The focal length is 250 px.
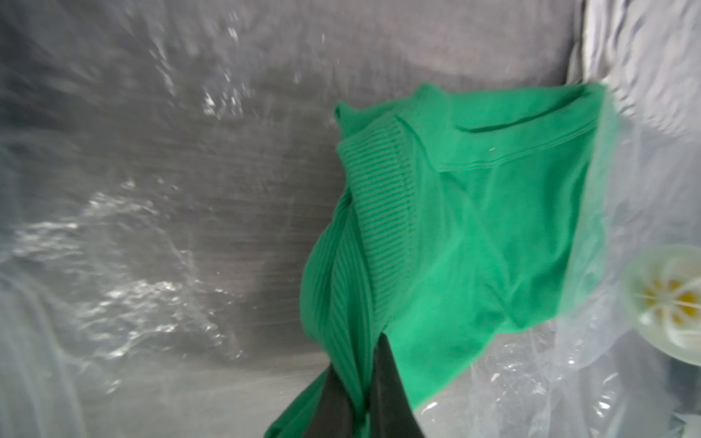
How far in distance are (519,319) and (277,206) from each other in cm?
20.2

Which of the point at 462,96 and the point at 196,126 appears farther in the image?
the point at 462,96

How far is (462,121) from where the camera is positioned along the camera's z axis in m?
0.152

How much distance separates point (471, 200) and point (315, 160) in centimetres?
10.3

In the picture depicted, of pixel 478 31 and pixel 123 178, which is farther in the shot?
pixel 478 31

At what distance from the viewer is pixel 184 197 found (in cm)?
11.6

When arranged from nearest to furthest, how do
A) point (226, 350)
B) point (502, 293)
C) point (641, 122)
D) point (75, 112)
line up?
point (75, 112), point (226, 350), point (502, 293), point (641, 122)

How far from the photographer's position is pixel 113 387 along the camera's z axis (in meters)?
0.119

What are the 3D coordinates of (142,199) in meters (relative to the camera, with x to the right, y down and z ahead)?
(-0.095, -0.006, 0.111)

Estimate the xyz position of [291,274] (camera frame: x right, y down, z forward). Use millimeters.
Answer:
(-35, 33, 142)

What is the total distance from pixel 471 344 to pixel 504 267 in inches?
2.25

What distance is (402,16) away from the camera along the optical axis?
0.455 feet

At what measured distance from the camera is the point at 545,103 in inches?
7.00

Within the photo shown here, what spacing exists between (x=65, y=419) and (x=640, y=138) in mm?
468

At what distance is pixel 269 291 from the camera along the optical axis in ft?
0.458

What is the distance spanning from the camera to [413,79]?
0.484 ft

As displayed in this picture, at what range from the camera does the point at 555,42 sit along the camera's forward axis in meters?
0.186

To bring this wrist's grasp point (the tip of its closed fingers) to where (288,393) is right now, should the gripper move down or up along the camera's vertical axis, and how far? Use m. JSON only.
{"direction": "down", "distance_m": 0.056}

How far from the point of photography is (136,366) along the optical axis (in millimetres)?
121

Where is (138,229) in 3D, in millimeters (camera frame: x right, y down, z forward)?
(-98, 7, 112)

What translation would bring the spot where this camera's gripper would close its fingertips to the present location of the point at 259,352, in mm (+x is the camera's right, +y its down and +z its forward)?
(-55, 25, 48)

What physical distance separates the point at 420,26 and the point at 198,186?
0.148m

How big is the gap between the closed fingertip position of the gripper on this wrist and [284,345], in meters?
0.072

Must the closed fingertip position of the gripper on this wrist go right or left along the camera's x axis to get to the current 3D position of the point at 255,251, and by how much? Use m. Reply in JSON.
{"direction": "left", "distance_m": 0.053}

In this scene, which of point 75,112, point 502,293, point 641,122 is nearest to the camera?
point 75,112

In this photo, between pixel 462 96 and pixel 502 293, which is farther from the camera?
pixel 502 293

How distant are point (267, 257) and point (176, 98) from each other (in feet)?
0.269
